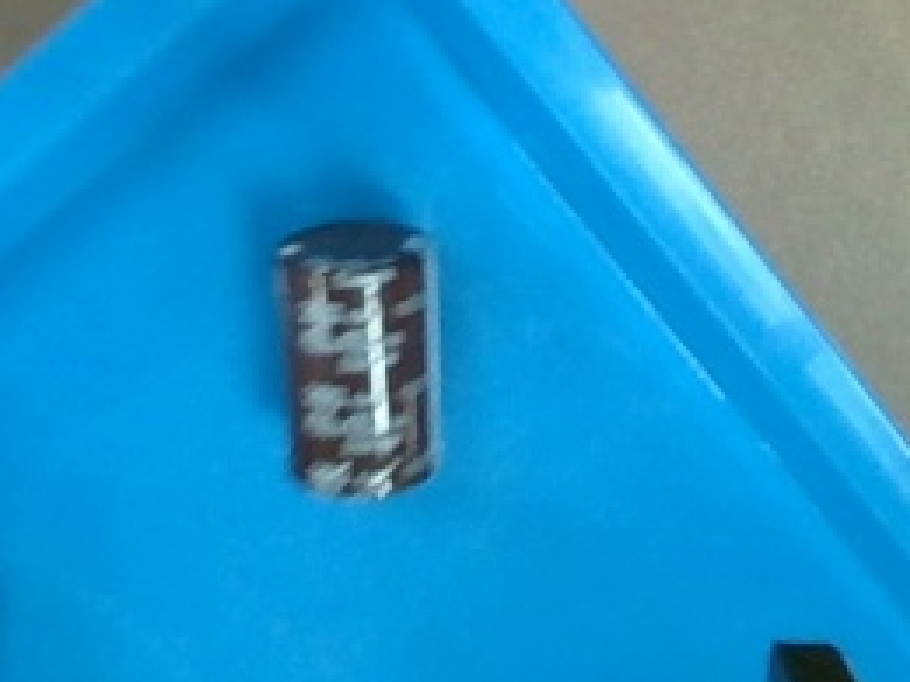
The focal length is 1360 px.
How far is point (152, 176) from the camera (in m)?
0.27
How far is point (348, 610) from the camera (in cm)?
29.5
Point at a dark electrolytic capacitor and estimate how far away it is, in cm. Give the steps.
Location: (365, 358)
Edge pixels: (352, 221), (369, 497)
Span in the image = sqrt((369 - 352)**2 + (497 - 221)**2) = 277 px
True span ~ 5.3 cm
Distance = focal length * true span / span in the image = 1360 * 5.3 / 277 = 26.0 cm
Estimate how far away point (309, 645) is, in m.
0.30
